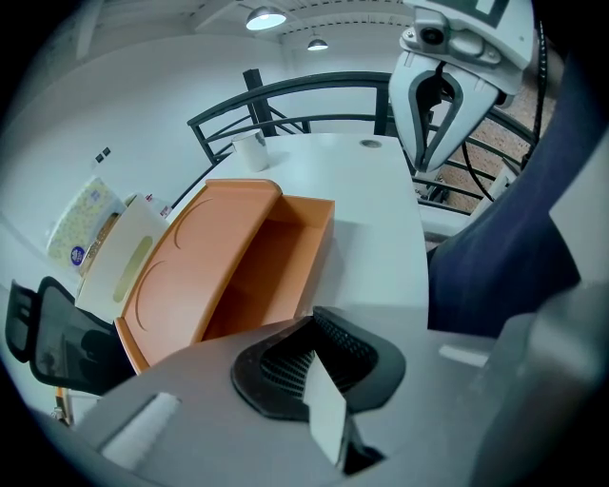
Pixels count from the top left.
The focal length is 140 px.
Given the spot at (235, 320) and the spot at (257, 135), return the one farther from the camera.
spot at (257, 135)
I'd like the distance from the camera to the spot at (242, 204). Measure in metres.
0.141
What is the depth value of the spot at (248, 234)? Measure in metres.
0.117
